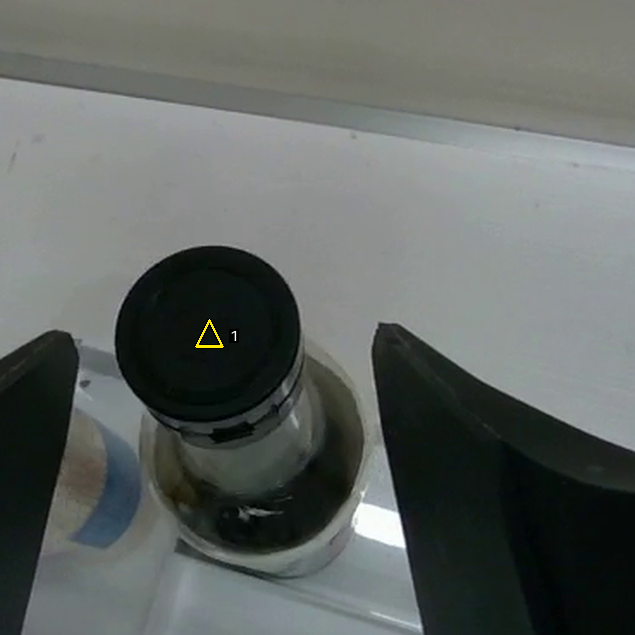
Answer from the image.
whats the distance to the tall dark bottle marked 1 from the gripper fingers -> Distance from the claw tips to the tall dark bottle marked 1 is estimated at 3.1 cm.
